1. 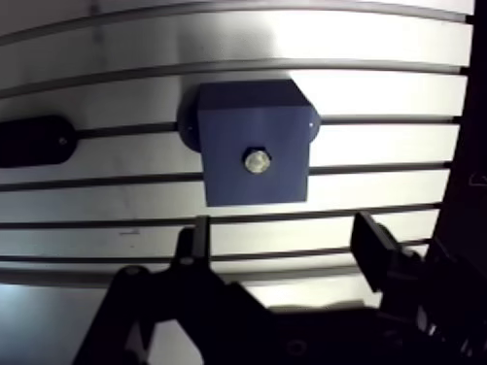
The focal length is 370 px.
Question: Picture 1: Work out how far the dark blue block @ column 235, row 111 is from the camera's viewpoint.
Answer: 23.8 cm

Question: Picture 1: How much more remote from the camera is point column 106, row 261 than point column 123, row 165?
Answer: 5.9 cm

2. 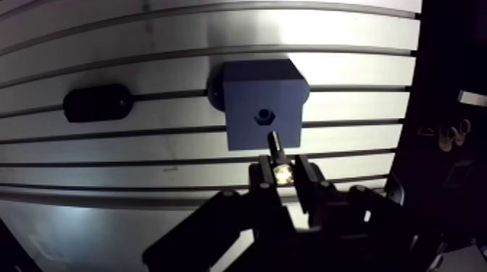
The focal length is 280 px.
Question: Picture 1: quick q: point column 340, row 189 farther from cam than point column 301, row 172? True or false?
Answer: true

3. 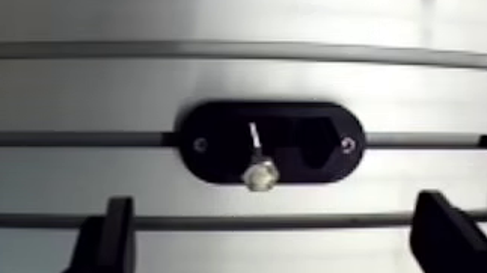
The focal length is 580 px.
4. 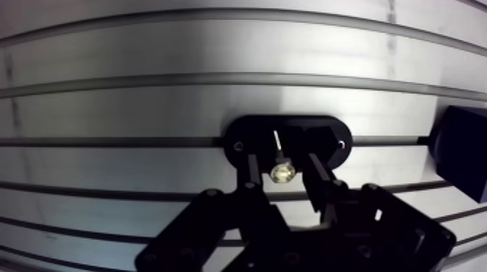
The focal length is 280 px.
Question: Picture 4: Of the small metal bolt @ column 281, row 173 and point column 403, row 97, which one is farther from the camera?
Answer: point column 403, row 97

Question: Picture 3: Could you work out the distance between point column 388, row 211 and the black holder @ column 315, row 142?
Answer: 7.4 cm

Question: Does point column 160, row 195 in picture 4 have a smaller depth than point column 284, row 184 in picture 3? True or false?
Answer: true

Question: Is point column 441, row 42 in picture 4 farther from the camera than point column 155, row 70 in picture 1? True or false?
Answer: false

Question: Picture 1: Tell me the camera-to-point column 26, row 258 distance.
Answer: 38.7 cm

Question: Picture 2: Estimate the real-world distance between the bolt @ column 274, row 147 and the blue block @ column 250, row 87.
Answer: 8.0 cm

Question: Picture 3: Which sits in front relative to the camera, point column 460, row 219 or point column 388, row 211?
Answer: point column 460, row 219

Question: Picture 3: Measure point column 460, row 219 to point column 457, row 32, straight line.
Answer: 20.3 cm

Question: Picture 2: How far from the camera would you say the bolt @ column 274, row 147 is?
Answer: 19.1 cm

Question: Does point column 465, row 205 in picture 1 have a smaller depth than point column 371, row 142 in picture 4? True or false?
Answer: false

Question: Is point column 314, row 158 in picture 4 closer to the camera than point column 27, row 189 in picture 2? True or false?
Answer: true

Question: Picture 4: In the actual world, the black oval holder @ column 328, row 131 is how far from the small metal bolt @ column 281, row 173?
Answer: 5.8 cm

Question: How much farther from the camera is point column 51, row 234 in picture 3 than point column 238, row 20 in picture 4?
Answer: 13.0 cm

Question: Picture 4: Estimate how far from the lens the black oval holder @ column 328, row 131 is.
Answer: 20.5 cm

